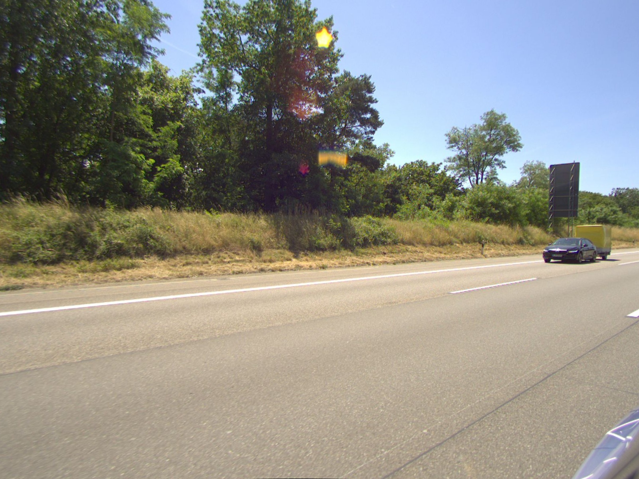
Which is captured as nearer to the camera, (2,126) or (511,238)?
(2,126)

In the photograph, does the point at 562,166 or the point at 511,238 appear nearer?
the point at 511,238

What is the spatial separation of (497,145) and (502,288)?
47.4 m

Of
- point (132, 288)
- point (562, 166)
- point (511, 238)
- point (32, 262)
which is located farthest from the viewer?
point (562, 166)

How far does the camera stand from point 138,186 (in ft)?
62.2

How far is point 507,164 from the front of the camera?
5539cm

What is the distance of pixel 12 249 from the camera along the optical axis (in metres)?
11.8

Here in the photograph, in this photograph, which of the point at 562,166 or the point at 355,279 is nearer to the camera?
the point at 355,279

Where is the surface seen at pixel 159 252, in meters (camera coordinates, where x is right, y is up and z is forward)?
(-6.07, -0.48, 14.74)

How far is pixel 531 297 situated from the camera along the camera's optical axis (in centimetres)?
959

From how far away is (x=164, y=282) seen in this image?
39.1ft

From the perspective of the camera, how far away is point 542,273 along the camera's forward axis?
15.3 metres

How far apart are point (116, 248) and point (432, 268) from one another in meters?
12.9

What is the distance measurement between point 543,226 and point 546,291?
39.7m

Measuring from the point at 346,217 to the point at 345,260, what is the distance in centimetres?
598

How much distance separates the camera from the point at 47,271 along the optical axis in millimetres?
11697

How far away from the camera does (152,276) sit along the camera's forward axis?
41.9 ft

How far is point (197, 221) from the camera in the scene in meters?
17.4

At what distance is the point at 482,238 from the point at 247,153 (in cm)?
1936

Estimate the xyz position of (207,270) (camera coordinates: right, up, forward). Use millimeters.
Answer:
(-4071, -1090, 14204)

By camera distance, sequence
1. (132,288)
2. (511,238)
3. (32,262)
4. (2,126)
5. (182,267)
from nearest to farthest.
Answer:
(132,288), (32,262), (182,267), (2,126), (511,238)

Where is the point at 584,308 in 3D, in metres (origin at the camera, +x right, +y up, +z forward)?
(5.35, -1.34, 8.31)

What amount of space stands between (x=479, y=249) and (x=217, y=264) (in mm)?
20768
